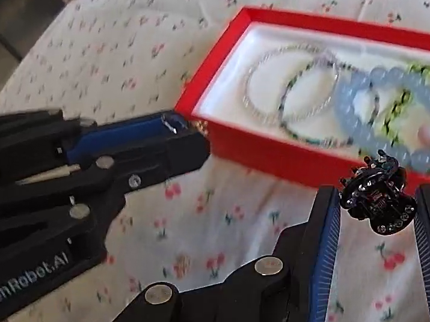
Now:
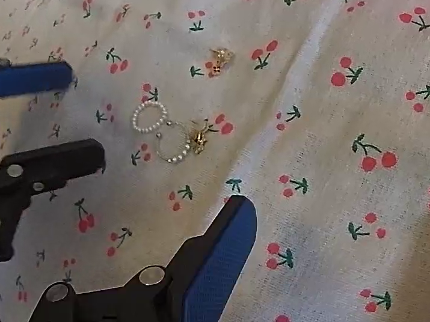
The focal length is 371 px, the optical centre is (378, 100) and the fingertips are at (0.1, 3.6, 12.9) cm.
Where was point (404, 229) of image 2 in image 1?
out of view
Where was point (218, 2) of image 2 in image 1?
[175, 211]
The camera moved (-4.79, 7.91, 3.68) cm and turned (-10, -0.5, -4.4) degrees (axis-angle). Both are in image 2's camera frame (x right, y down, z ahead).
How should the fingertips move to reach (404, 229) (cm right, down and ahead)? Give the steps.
In image 1: out of view, so can't triangulate
Estimated depth ≈ 13.5 cm
Right of the camera ≈ 1.0 cm
Down from the camera ≈ 4.9 cm
Offset = (right, down, depth) - fingertips = (1.0, 4.9, 13.5) - (0.1, 3.6, 12.9) = (0.9, 1.3, 0.6) cm
Is that point where the fingertips would close? maybe
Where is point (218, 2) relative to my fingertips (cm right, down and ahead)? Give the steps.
In image 1: (175, 211)
Lens distortion: too large to triangulate
Estimated depth ≈ 18.4 cm
Right of the camera ≈ -8.8 cm
Down from the camera ≈ -5.4 cm
Offset = (right, down, depth) - fingertips = (-8.8, -5.4, 18.4) - (0.1, 3.6, 12.9) = (-8.9, -9.0, 5.5) cm
Is that point where the fingertips would close? no
